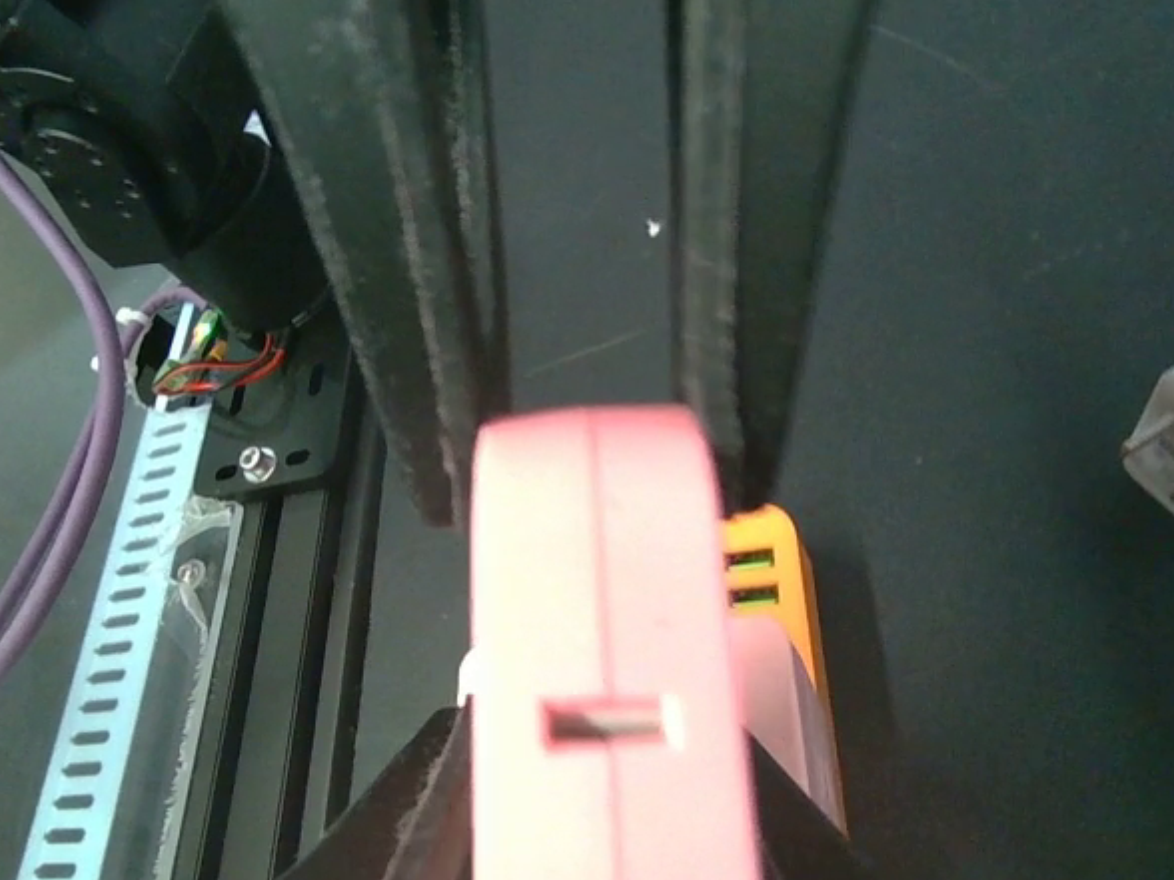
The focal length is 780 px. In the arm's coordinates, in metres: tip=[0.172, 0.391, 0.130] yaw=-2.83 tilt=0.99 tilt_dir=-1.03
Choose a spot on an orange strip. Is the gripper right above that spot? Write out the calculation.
Orange strip: pixel (781, 593)
Going straight down, the gripper lands at: (741, 823)
Error right in the picture ~ 0.021 m
Error up in the picture ~ 0.048 m
Picture right, in the arm's axes = (cos(yaw), sin(yaw)) = (cos(-2.83), sin(-2.83)) = (-0.952, -0.307)
Picture up, in the arm's axes = (-sin(yaw), cos(yaw)) = (0.307, -0.952)
Move = error right * picture right + error up * picture up = 0.021 * (-0.952, -0.307) + 0.048 * (0.307, -0.952) = (-0.005, -0.052) m
Target = tip + move = (0.172, 0.391) + (-0.005, -0.052) = (0.167, 0.339) m
Distance to move = sqrt((-0.005)**2 + (-0.052)**2) = 0.052 m
Lined up (within 0.02 m)? 0.052 >= 0.02, so no
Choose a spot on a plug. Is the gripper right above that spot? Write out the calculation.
Plug: pixel (613, 673)
Going straight down, the gripper lands at: (741, 823)
Error right in the picture ~ 0.019 m (measured in the arm's xy plane; from this camera angle, the point appears left of the landing spot)
Error up in the picture ~ -0.003 m
Picture right, in the arm's axes = (cos(yaw), sin(yaw)) = (cos(-2.83), sin(-2.83)) = (-0.952, -0.307)
Picture up, in the arm's axes = (-sin(yaw), cos(yaw)) = (0.307, -0.952)
Move = error right * picture right + error up * picture up = 0.019 * (-0.952, -0.307) + (-0.003) * (0.307, -0.952) = (-0.019, -0.003) m
Target = tip + move = (0.172, 0.391) + (-0.019, -0.003) = (0.153, 0.388) m
Distance to move = sqrt((-0.019)**2 + (-0.003)**2) = 0.019 m
Lined up (within 0.02 m)? 0.019 < 0.02, so yes
